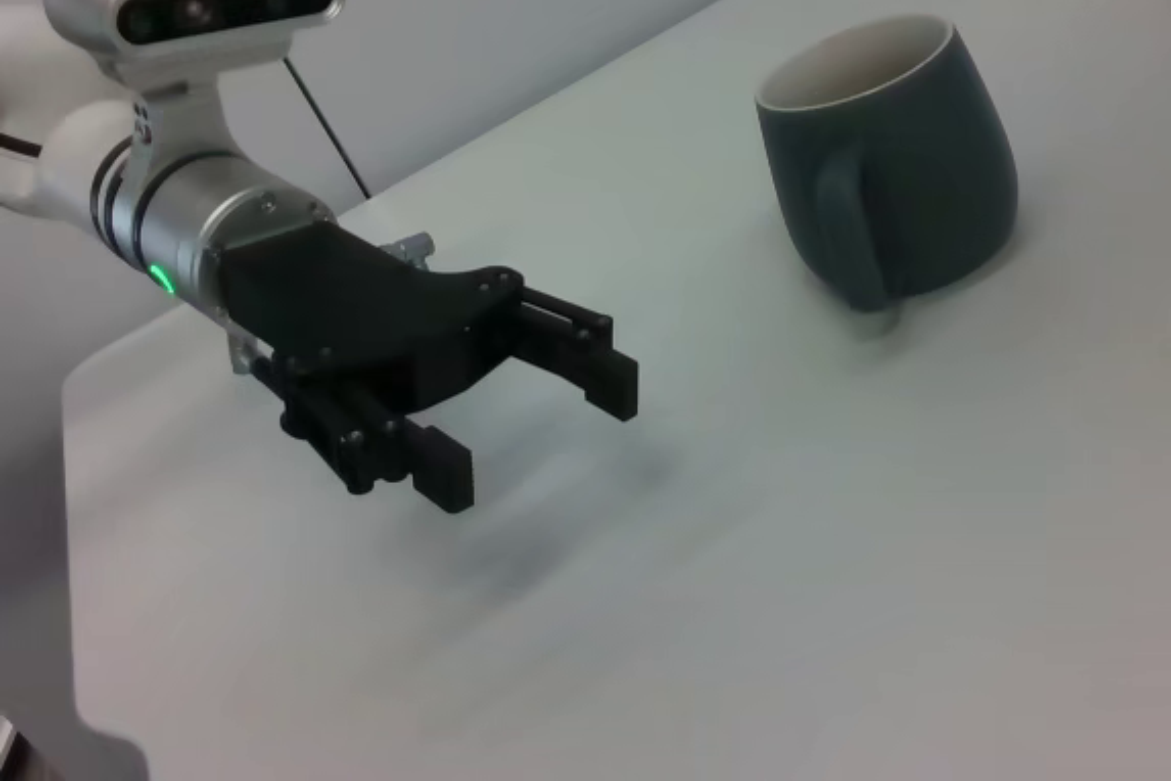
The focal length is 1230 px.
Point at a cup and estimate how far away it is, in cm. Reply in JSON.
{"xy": [883, 131], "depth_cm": 44.8}
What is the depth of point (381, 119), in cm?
85.2
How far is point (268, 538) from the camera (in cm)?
52.6
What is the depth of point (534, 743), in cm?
36.5
